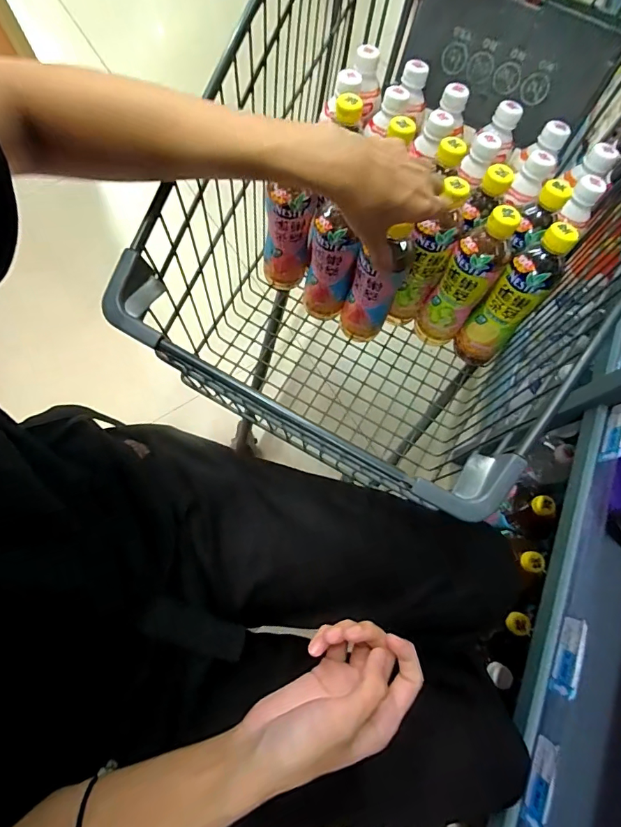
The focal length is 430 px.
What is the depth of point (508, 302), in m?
0.52
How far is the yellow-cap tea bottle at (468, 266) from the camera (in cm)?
55.9
